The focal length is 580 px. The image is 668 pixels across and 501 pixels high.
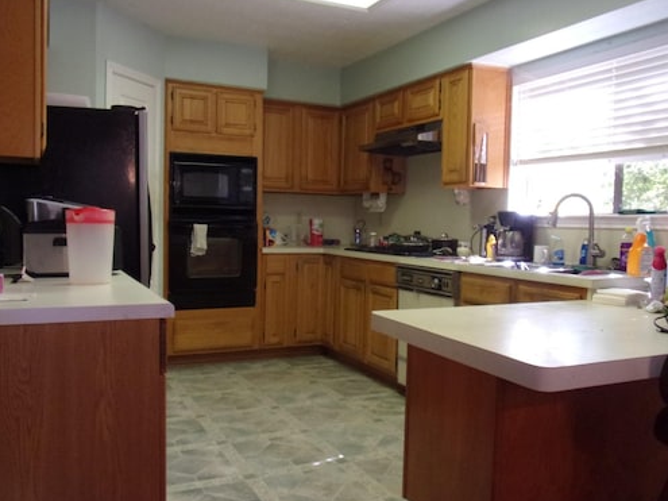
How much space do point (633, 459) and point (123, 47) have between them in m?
3.86

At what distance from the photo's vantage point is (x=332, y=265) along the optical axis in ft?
15.9

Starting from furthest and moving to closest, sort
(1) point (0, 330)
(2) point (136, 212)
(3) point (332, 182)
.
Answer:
(3) point (332, 182) → (2) point (136, 212) → (1) point (0, 330)

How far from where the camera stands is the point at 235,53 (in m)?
4.64

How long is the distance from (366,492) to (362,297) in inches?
79.4

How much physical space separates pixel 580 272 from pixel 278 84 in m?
3.19

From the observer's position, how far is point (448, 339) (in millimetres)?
1535

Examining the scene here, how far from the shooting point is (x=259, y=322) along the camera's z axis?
15.7 feet

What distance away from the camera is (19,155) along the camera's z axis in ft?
7.39

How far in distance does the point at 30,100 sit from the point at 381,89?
290 centimetres

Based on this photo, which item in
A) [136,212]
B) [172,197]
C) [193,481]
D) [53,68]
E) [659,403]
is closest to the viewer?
[659,403]

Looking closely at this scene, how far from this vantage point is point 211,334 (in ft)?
15.1

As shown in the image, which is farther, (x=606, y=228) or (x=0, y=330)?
(x=606, y=228)

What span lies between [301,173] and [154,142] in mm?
1308

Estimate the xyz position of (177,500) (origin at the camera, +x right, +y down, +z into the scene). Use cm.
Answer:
(-63, 101, 237)

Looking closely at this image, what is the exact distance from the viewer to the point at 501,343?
1.48 metres

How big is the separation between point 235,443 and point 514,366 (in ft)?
6.63

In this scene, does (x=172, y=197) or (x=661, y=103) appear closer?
(x=661, y=103)

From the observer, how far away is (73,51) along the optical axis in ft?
12.2

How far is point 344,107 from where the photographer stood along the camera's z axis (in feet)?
17.1

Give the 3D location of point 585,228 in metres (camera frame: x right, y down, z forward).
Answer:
(1.44, -0.12, 3.29)

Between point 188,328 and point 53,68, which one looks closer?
point 53,68

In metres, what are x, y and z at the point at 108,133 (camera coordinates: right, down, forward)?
(-1.15, -0.60, 2.97)
